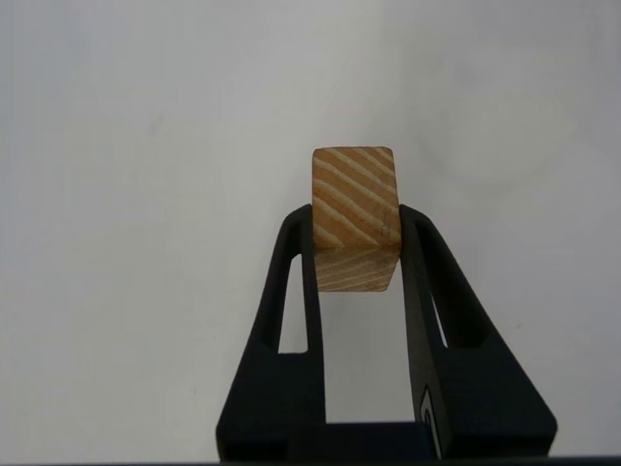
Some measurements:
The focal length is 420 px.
**Question:** Figure out the depth difference between the spot at pixel 129,424 and the closer spot at pixel 421,23
**Answer:** About 0.057m further away.

**Question:** How far back from the wedge located at 354,193 is the spot at pixel 13,428 along the optical axis?
**Answer:** The gap is 0.199m.

**Question:** I'm checking: the spot at pixel 579,292 further than 0.14m from the camera?
**Answer:** yep

**Question:** Say which is nearer to the lens: the spot at pixel 46,388 or the spot at pixel 536,18.
**Answer:** The spot at pixel 536,18 sits closer.

**Question:** In the actual world, the spot at pixel 46,388 is how far from the wedge located at 354,193?
**Answer:** Just about 0.307m.

